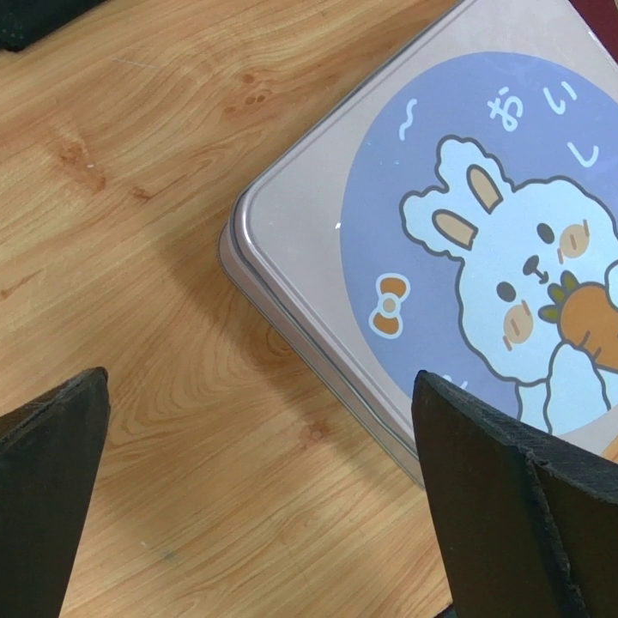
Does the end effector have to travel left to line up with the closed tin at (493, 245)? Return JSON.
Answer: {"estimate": false}
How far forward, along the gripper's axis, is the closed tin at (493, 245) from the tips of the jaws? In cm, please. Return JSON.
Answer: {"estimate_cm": 8.7}
